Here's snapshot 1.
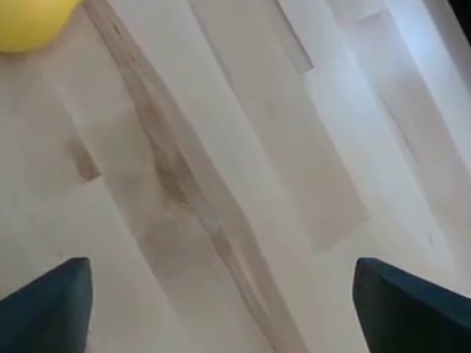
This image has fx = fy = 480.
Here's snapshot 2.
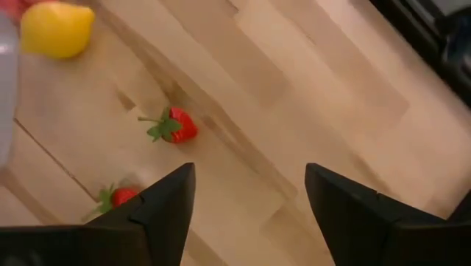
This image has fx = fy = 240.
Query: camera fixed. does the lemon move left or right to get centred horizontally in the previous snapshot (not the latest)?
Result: right
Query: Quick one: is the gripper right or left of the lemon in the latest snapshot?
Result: right
